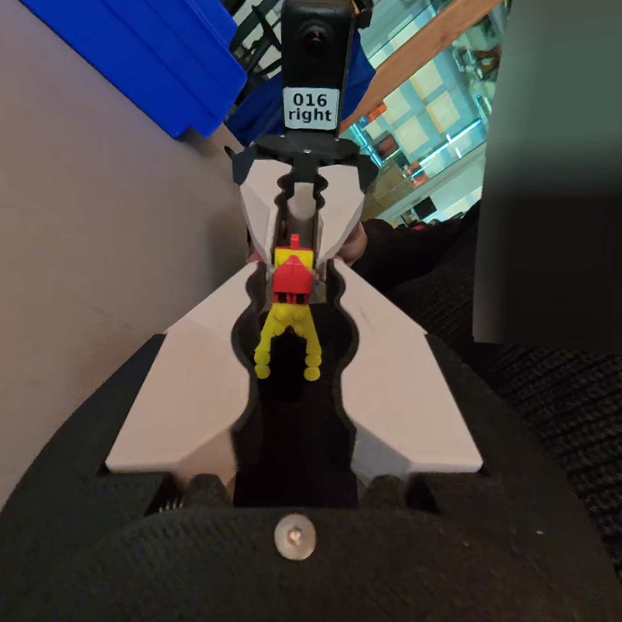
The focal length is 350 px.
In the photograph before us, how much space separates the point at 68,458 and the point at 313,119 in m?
0.258

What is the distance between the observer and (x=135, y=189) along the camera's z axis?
26.3 cm

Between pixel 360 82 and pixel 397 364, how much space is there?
85.66 inches

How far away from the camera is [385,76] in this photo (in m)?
2.382

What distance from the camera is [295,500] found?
0.183 metres

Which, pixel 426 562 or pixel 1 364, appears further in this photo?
pixel 1 364

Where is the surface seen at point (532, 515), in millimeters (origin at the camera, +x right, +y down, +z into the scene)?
(35, 33, 59)

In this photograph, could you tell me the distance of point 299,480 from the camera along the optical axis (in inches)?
7.47

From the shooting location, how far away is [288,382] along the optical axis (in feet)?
0.489

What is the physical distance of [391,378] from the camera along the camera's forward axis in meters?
0.082

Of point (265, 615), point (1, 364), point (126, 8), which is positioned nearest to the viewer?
point (265, 615)

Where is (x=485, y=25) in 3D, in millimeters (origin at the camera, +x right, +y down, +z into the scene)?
(2112, -3488, 4214)

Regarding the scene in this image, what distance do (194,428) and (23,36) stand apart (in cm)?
34.0

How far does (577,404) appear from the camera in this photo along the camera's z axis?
144mm

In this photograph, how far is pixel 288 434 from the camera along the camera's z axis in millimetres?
210

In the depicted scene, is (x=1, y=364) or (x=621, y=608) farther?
(x=1, y=364)

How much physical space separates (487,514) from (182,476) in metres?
0.052

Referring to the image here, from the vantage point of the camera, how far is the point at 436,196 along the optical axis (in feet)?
14.265

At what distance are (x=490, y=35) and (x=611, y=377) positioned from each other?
18.620 ft

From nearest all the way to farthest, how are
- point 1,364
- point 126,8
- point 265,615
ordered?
point 265,615
point 1,364
point 126,8

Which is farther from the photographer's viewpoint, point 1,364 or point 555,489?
point 1,364

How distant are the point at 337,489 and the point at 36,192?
228 mm

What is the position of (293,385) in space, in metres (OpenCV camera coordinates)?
(-0.008, 0.031, 0.150)
